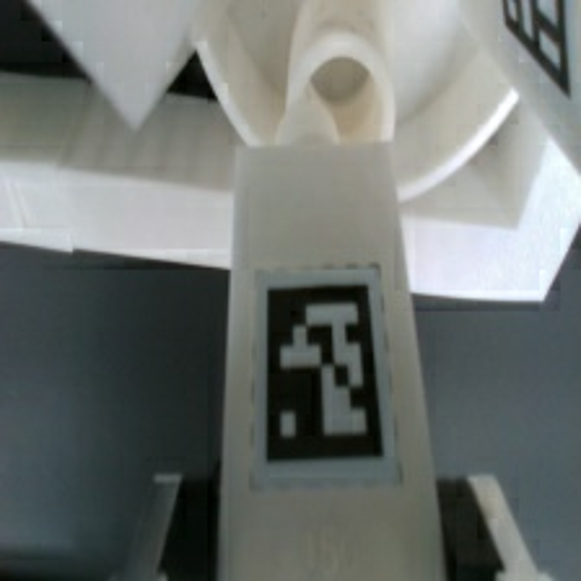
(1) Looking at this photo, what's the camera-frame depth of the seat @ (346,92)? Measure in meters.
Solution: Approx. 0.132 m
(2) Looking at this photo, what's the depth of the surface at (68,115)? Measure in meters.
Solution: Approx. 0.146 m
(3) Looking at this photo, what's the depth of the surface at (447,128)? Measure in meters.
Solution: Approx. 0.125 m
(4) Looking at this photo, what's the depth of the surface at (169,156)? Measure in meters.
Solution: Approx. 0.141 m
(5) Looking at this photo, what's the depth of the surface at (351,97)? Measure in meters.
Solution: Approx. 0.131 m
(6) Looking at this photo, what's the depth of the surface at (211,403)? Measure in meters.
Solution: Approx. 0.236 m
